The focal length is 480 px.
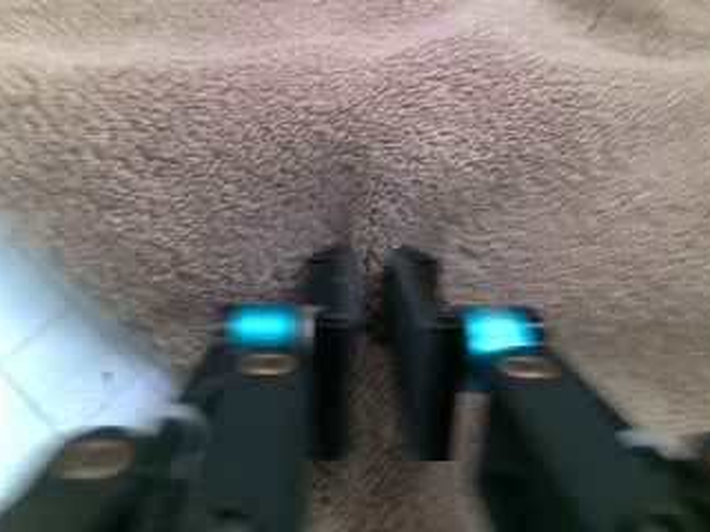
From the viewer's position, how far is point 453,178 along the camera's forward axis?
120 millimetres

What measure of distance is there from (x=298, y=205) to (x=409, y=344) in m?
0.04

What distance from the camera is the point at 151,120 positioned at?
0.10 meters

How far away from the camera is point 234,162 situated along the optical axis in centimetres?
9.9

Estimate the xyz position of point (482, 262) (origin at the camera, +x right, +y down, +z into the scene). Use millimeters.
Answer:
(31, -1, 120)

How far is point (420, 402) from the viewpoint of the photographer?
0.08m

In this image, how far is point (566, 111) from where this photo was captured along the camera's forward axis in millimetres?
136

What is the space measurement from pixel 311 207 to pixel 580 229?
72mm

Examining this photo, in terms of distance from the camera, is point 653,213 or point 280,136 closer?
point 280,136

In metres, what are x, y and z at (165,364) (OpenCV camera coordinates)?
(-0.036, 0.019, 0.088)

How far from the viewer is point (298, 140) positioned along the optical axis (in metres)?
0.10

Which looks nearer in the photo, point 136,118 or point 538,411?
point 538,411

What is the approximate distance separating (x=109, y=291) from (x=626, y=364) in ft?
0.39

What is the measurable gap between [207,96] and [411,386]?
7.3 centimetres

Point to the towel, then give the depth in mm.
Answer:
(515,142), 127 mm

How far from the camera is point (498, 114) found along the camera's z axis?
127 mm

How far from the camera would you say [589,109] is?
14.0 cm

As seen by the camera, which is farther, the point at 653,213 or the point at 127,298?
the point at 653,213
